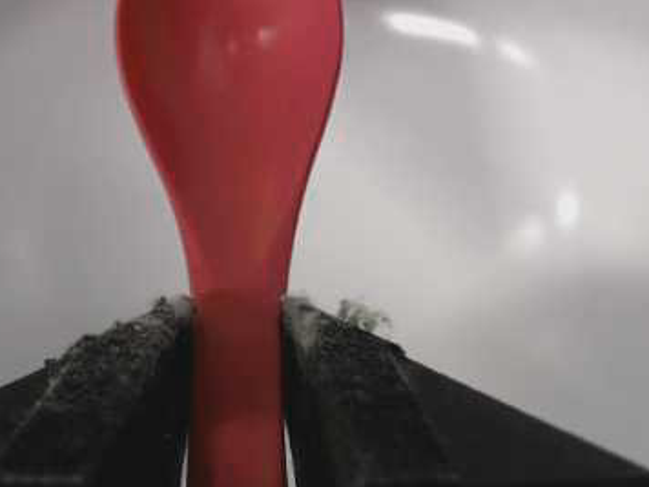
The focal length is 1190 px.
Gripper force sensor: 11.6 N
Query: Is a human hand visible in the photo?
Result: No, no human hand is visible in the photo.
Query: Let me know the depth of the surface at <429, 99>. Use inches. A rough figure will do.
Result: 9 inches
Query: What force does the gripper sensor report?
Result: The gripper sensor reports a force of 11.6 N.
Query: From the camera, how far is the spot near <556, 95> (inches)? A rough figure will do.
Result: 9 inches
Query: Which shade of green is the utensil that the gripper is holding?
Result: It is red, not green.
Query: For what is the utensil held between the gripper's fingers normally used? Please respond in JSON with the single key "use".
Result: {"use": "scooping, stirring or serving food"}
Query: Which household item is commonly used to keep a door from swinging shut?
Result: A doorstop.
